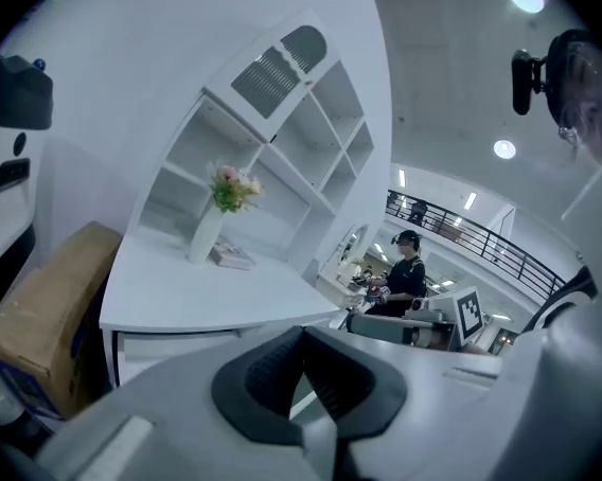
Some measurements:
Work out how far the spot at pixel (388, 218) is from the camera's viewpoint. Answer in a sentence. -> In this image, the depth of the spot at pixel (388, 218) is roughly 445.2cm.
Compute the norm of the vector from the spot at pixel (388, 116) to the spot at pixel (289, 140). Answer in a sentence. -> A string stretched from the spot at pixel (388, 116) to the spot at pixel (289, 140) would measure 151.2cm.
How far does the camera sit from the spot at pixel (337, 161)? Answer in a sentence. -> The distance from the camera to the spot at pixel (337, 161) is 90.4cm.
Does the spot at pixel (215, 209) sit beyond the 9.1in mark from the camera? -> yes
